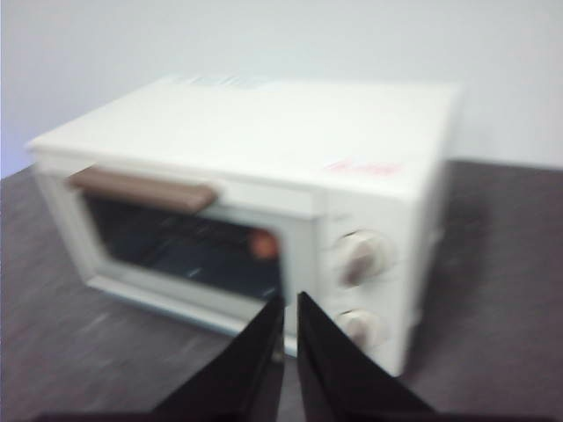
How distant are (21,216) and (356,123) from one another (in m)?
0.60

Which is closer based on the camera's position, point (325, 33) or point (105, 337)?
point (105, 337)

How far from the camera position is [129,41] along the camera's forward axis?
31.11 inches

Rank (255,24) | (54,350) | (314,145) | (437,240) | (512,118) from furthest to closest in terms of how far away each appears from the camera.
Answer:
1. (255,24)
2. (512,118)
3. (437,240)
4. (54,350)
5. (314,145)

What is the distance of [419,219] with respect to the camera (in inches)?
9.70

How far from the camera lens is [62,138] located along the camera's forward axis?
36.3 cm

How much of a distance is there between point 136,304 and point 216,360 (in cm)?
41.5

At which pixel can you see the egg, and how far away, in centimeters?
(263,243), 35.0 centimeters

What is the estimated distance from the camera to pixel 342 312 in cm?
31.5

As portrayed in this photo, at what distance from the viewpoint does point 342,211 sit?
10.30 inches

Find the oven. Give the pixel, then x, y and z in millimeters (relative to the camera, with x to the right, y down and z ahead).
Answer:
(265, 133), at (-20, -64, 331)

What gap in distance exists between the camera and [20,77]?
0.95 m

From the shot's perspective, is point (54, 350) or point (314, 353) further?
point (54, 350)

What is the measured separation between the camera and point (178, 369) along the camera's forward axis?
39.0cm

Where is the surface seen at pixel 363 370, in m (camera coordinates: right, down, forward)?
(0.015, 0.031, 0.077)

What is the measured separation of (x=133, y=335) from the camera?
0.43 m

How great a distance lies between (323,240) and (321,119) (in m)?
0.12

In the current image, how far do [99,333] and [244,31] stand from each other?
0.54 metres

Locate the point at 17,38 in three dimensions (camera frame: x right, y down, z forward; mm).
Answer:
(-607, -385, 885)
